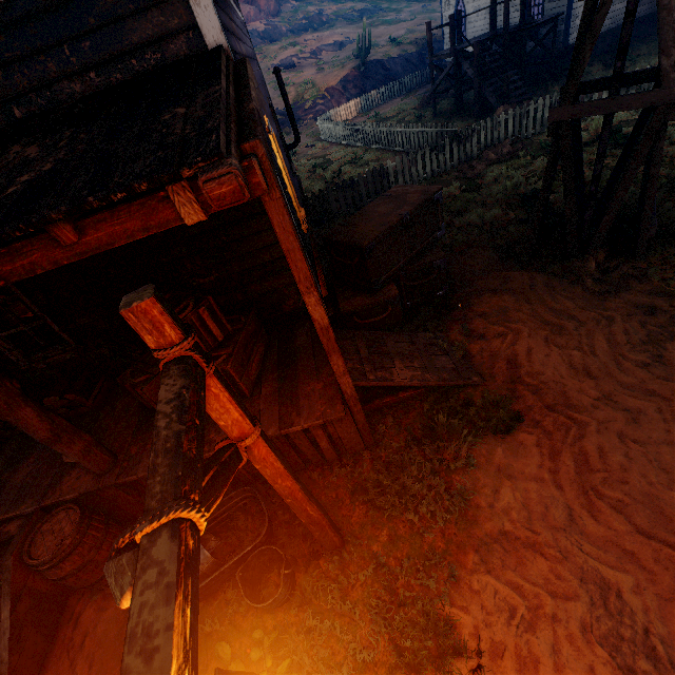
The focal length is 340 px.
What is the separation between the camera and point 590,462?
11.9ft

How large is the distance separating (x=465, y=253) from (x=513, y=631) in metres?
6.28

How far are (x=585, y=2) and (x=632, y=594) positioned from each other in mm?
6534

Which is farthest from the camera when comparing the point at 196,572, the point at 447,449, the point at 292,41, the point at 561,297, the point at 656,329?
the point at 292,41

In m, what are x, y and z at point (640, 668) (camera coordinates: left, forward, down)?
(-2.26, 2.52, 2.47)

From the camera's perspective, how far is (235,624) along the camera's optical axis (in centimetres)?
342

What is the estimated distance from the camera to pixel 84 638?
3721 millimetres

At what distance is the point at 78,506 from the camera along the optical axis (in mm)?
3789

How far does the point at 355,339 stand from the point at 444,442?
1760 mm

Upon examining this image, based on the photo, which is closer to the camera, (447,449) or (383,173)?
(447,449)

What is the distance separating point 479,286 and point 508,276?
0.50 metres

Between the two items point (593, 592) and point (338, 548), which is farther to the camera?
point (338, 548)

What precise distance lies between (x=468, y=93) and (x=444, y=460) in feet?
69.7

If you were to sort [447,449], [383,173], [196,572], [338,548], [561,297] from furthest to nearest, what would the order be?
[383,173], [561,297], [447,449], [338,548], [196,572]

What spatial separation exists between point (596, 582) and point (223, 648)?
11.0ft

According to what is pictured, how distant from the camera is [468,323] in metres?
5.16

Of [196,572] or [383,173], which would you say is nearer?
[196,572]

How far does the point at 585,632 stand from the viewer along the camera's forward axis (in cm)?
274

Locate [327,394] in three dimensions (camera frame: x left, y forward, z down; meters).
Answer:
(0.12, 3.99, 0.68)

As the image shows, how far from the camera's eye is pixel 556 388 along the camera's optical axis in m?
4.25

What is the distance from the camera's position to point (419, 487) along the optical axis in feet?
12.6

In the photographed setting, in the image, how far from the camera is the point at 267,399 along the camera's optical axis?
165 inches

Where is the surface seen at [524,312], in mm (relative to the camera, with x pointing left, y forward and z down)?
(-2786, 5023, -369)
